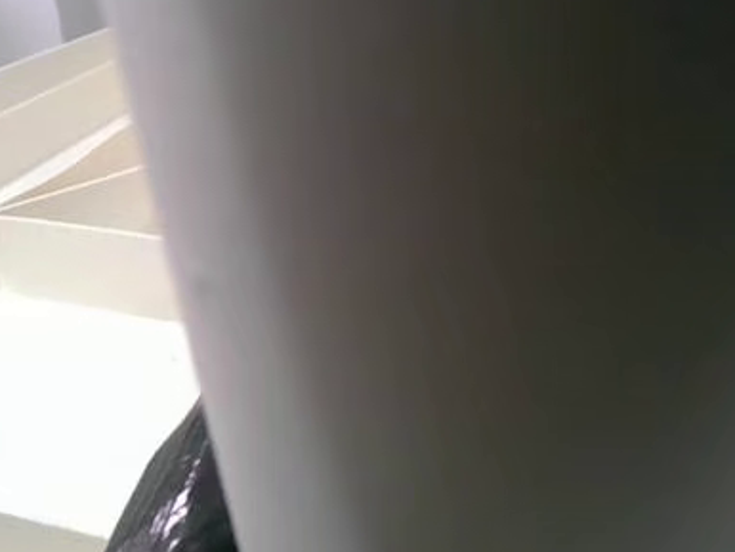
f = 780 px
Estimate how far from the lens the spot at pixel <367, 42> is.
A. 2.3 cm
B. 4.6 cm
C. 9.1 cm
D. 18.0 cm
B. 4.6 cm
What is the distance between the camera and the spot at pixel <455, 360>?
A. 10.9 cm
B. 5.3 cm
B. 5.3 cm
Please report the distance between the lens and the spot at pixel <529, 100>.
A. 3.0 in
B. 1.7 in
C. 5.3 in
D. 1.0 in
B. 1.7 in
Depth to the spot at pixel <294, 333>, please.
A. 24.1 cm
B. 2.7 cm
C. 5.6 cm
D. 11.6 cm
C. 5.6 cm
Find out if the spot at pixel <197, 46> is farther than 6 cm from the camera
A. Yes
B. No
B. No
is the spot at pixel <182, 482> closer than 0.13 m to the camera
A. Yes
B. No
A. Yes
